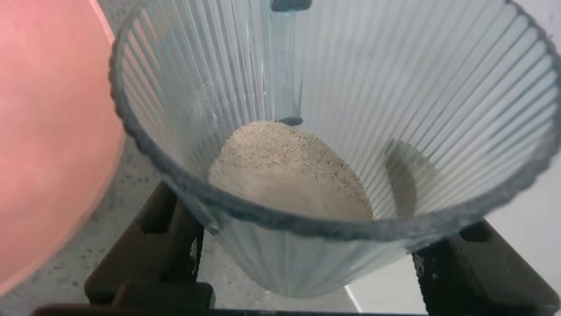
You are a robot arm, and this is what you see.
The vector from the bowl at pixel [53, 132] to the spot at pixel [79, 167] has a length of 2.1cm.
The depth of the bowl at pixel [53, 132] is 11.1cm.
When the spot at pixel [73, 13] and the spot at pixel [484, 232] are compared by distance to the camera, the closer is the spot at pixel [484, 232].
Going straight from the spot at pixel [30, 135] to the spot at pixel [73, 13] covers 5.1cm.
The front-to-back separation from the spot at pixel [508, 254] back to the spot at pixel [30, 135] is 4.0cm.
